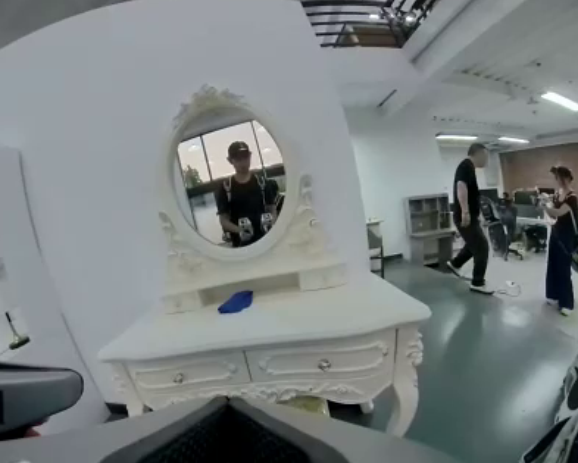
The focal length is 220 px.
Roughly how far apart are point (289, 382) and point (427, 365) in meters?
1.253

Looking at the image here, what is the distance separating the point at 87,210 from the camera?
790 mm

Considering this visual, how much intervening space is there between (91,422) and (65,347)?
0.570m

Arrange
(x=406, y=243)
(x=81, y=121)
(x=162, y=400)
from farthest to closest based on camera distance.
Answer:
(x=406, y=243) > (x=81, y=121) > (x=162, y=400)

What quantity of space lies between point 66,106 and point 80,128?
19.3 centimetres

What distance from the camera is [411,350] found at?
0.525 meters

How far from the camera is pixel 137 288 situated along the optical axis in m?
0.827

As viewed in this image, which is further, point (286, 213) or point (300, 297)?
point (286, 213)

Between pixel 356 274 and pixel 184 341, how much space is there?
68.0cm

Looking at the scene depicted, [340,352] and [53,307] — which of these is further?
[53,307]

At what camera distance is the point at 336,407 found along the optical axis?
3.174ft

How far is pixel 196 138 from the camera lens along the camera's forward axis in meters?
0.873

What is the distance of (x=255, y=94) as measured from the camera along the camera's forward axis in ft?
2.718

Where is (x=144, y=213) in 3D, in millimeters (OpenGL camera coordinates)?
(-590, 100, -813)

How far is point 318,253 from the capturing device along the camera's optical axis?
0.867m

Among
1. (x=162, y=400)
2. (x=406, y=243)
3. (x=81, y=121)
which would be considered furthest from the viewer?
(x=406, y=243)

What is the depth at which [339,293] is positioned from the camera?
2.341ft

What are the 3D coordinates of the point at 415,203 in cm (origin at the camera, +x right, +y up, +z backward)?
(206.5, 51.1, -365.6)

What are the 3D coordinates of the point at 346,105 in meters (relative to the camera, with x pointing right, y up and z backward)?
(0.962, 2.018, -3.557)

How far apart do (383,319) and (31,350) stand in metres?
1.605

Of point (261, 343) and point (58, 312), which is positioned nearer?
point (261, 343)

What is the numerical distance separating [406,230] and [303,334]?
147.92 inches

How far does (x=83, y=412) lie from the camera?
67.9 centimetres
